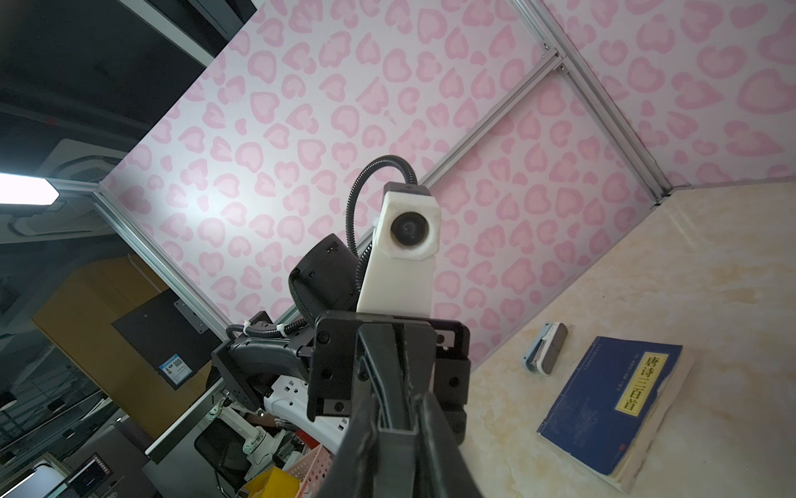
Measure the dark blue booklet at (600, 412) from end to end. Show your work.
Physical span ≈ 18.4 cm
Edges: (573, 456), (644, 342)
Apparent span = sqrt((644 - 573)^2 + (456 - 342)^2) = 134 px
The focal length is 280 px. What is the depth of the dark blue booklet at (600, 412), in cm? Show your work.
Depth = focal length * physical span / apparent span = 280 * 18.4 / 134 = 38.4 cm
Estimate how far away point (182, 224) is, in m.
0.72
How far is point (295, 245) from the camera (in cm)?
72.5
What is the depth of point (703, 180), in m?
0.59
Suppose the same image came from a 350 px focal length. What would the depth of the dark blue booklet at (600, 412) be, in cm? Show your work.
Depth = focal length * physical span / apparent span = 350 * 18.4 / 134 = 48.1 cm
